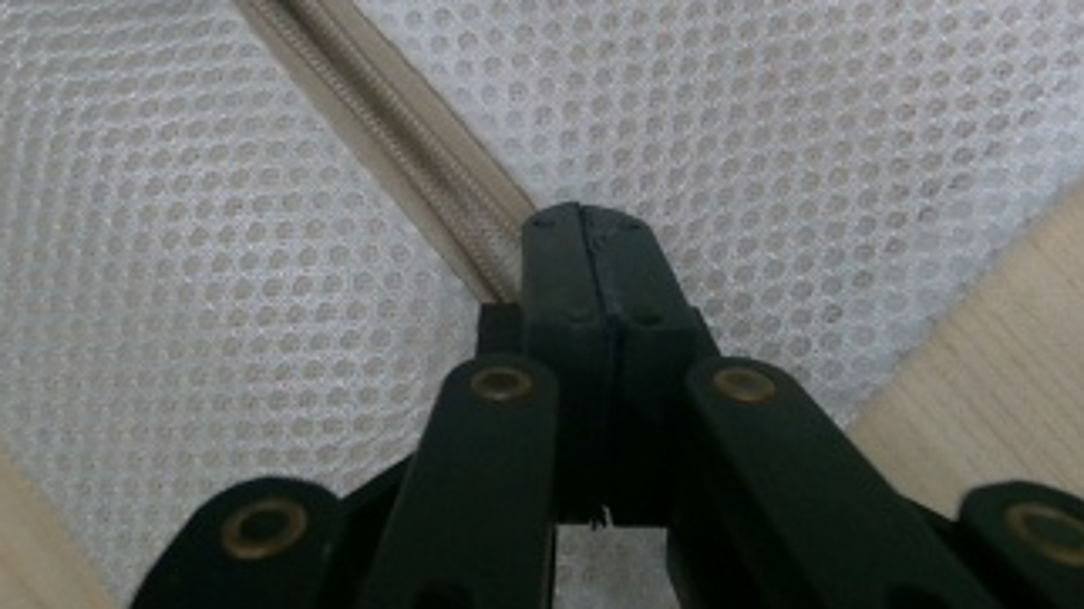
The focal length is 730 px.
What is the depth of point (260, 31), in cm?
12.0
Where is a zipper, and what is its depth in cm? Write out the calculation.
Location: (412, 142)
Opposite edges: (328, 120), (402, 56)
Size in pixels = sqrt((402 - 328)^2 + (120 - 56)^2) = 98 px
Real size ≈ 1.4 cm
Depth = focal length * real size / size in pixels = 730 * 1.4 / 98 = 10.4 cm
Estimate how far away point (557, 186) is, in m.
0.099
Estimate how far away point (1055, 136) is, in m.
0.109
